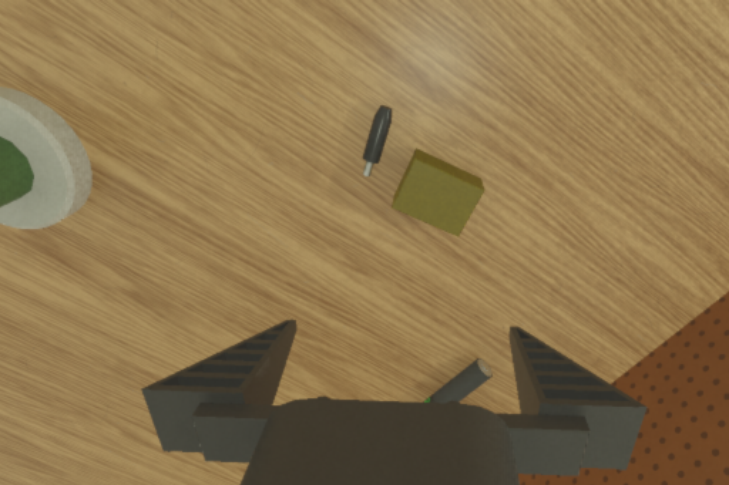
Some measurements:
* **depth at the battery near (x=463, y=383):** 0.365 meters
* **tool-frame up/down offset to the plug near (x=376, y=138):** 0.040 meters up
* **Wrist-cam up/down from the tool axis toward the battery near (x=463, y=383):** Down
* **offset from gripper axis to the block near (x=437, y=192):** 0.014 meters to the right, 0.010 meters up
* **offset from gripper axis to the surface at (x=87, y=7):** 0.189 meters to the left, 0.112 meters up
* **range to the block near (x=437, y=192):** 0.282 meters
* **forward gap from the gripper tips along the gripper's axis to the plug near (x=376, y=138):** 0.139 meters
* **the plug near (x=376, y=138) sideways distance from gripper:** 0.024 meters to the left
